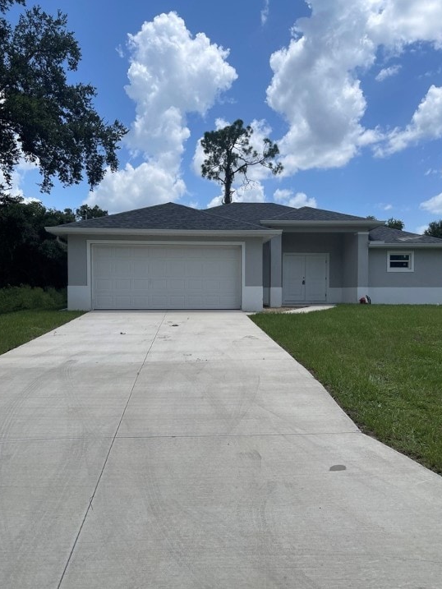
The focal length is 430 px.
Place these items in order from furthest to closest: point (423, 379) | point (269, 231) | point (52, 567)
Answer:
point (269, 231) > point (423, 379) > point (52, 567)

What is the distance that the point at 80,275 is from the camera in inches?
567

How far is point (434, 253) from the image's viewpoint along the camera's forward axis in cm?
1848

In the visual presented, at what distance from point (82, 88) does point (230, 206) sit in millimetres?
9001

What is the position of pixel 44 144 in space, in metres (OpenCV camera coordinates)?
(-7.77, -6.63, 19.11)

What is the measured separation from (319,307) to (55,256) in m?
18.9

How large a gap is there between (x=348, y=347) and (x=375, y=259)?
11415mm

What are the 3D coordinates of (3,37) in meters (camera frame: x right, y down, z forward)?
(-9.77, -11.56, 19.60)

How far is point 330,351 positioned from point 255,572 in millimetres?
5370

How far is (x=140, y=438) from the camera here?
13.9ft

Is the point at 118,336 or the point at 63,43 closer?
the point at 118,336

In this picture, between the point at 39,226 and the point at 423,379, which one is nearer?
the point at 423,379

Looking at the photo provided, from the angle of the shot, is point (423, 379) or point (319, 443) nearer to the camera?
point (319, 443)

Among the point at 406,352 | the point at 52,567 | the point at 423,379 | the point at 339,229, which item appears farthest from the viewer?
the point at 339,229

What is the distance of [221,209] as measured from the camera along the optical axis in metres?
20.8

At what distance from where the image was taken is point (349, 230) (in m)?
17.3

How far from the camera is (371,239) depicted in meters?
18.3

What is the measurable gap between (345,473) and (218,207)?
61.5ft

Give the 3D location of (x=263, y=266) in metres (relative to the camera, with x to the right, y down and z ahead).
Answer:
(1.73, -1.13, 17.47)

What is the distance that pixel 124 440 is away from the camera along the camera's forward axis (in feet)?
13.7

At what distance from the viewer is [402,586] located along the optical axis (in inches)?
91.6

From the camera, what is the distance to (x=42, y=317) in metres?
12.3

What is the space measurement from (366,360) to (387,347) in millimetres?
1204
